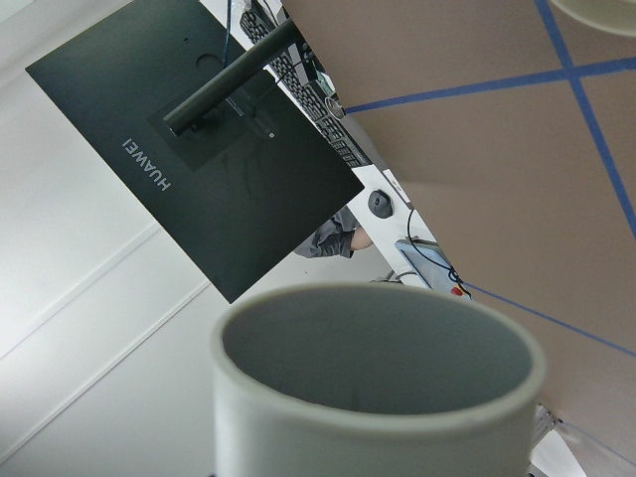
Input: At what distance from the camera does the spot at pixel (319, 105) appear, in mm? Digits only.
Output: 1051
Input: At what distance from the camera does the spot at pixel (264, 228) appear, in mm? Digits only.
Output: 784
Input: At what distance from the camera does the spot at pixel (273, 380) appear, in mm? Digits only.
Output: 146
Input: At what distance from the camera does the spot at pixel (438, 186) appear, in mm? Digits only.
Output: 680
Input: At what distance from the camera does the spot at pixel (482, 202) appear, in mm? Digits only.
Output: 616
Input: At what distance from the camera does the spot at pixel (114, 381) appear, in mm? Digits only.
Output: 2547
